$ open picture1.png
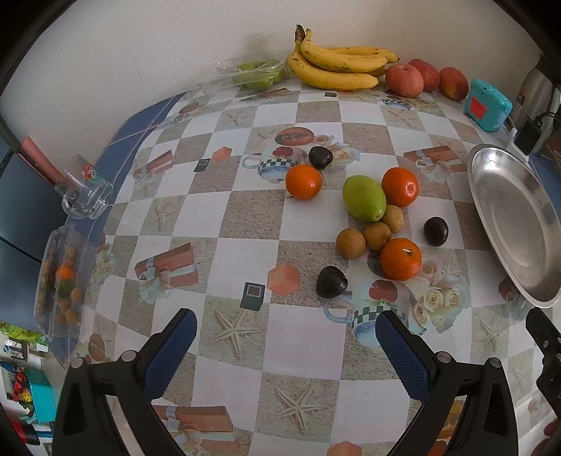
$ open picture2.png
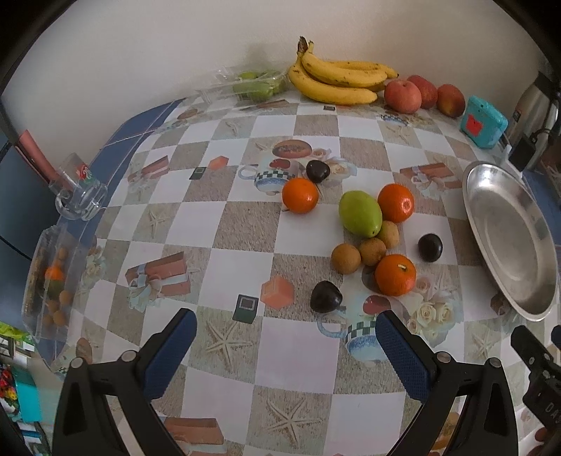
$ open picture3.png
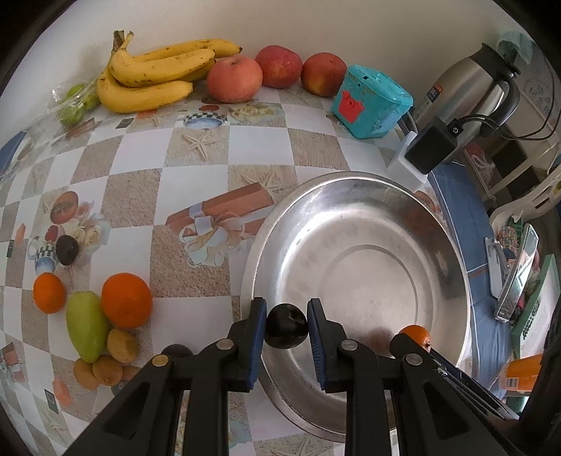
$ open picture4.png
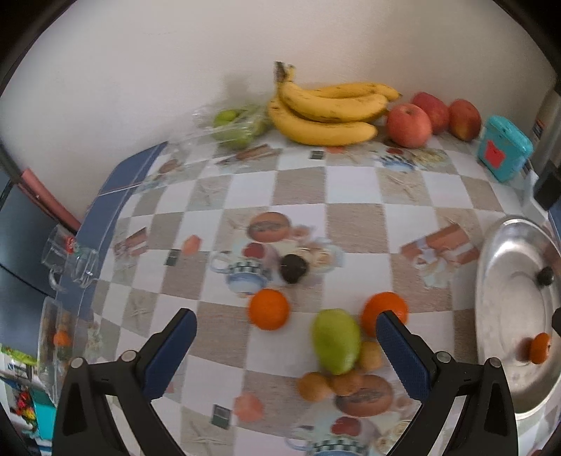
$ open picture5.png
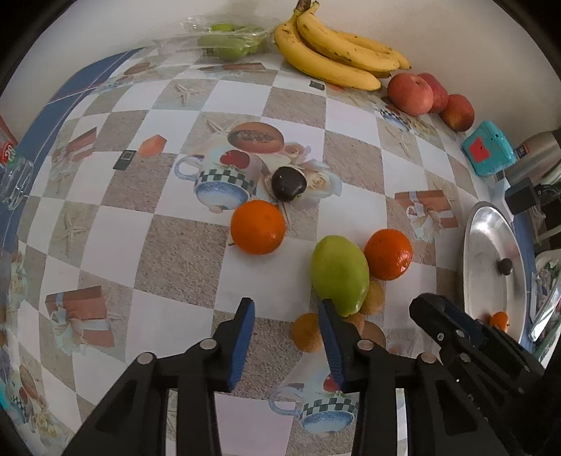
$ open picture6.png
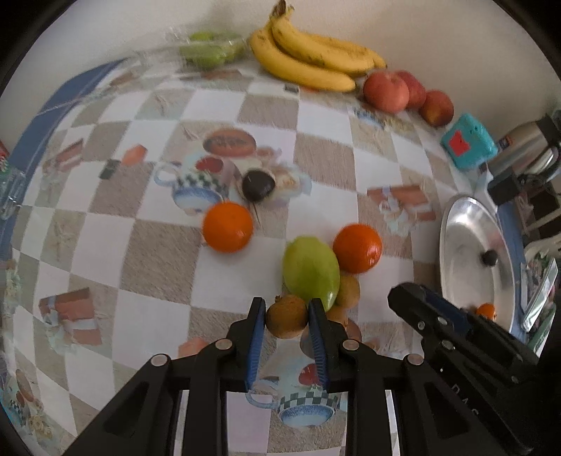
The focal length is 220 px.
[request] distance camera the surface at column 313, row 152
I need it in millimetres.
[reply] 203
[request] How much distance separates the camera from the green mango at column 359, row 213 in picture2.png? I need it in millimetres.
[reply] 177
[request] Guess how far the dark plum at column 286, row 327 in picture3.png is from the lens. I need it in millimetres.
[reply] 109
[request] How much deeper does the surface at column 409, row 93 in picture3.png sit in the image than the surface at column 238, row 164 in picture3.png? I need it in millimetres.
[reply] 144
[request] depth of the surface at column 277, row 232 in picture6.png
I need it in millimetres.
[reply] 173
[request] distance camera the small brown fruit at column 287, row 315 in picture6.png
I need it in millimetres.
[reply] 109
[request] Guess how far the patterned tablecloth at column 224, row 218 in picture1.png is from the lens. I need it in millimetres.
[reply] 229
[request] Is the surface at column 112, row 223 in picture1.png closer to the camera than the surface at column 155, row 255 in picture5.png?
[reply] No
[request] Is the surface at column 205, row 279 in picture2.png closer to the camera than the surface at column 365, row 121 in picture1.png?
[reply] Yes
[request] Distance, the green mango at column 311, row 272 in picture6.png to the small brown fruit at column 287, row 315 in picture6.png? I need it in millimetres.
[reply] 35
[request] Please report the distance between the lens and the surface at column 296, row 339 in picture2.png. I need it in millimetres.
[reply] 167
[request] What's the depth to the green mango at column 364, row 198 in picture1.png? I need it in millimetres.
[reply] 172
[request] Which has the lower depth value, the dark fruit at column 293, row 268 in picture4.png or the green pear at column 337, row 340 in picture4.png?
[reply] green pear
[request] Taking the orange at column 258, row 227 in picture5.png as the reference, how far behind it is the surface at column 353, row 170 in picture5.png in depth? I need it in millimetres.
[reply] 59
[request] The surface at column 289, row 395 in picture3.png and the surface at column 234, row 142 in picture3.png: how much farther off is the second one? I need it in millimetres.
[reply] 88
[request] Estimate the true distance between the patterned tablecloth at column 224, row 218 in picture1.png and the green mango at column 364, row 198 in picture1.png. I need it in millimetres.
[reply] 145
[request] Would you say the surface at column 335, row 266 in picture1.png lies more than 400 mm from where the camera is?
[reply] No
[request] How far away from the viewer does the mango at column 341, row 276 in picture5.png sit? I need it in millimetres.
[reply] 125
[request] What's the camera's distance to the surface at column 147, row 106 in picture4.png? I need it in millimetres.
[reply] 367
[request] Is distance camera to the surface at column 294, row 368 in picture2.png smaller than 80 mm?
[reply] No
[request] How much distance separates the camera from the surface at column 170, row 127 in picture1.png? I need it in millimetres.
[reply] 337
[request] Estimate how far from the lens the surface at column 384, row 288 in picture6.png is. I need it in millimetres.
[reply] 176
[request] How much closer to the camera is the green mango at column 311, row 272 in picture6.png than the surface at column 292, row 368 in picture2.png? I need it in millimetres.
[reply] 24
